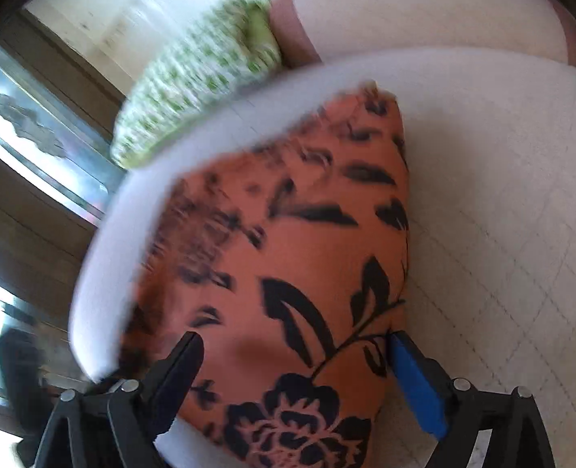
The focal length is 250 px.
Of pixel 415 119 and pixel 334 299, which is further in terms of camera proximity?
pixel 415 119

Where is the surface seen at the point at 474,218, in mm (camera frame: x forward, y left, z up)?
(155, -145, 16)

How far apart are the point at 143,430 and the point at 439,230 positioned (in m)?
0.206

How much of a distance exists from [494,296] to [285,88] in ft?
1.531

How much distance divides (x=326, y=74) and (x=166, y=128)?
37.6cm

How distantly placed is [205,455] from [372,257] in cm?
19.4

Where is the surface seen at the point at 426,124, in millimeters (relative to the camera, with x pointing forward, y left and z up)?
(229, -153, 126)

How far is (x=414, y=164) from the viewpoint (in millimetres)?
207

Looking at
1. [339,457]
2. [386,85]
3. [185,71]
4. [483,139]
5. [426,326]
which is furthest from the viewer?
[185,71]

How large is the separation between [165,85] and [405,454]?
687mm

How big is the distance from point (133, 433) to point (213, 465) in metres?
0.148

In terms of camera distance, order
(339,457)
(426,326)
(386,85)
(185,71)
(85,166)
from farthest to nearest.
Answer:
(85,166)
(185,71)
(386,85)
(426,326)
(339,457)

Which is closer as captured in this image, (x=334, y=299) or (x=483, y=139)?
(x=334, y=299)

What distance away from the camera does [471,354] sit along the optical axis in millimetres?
113

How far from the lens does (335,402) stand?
93 millimetres

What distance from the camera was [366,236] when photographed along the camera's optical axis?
0.124 meters

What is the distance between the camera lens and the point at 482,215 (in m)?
0.152

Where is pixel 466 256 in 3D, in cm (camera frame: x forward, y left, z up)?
(14.6, -12.8, -1.3)

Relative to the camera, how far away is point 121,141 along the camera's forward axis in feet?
1.658

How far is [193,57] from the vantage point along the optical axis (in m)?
0.413

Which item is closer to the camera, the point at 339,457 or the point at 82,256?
the point at 339,457

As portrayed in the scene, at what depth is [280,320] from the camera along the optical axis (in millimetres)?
115

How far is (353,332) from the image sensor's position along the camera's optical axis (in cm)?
10.8
